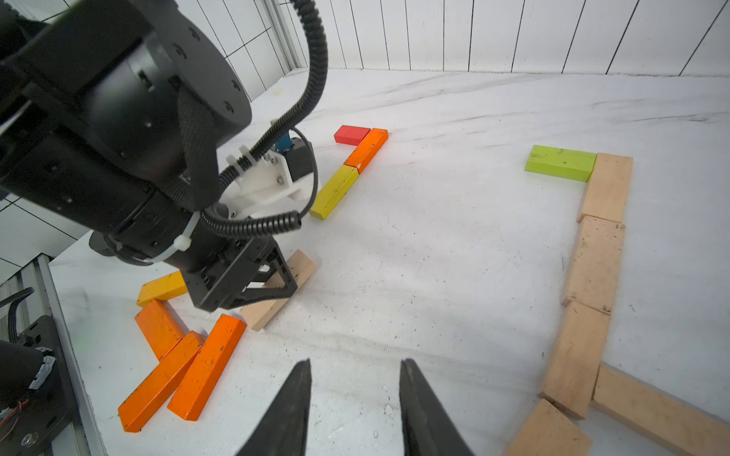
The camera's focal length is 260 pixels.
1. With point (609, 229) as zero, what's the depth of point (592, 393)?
-2.3 inches
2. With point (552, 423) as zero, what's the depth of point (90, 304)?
8.3 inches
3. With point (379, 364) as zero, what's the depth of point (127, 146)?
-4.0 inches
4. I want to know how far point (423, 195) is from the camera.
13.1 inches
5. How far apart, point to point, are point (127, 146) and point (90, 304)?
15.9 inches
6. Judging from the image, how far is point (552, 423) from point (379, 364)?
4.9 inches
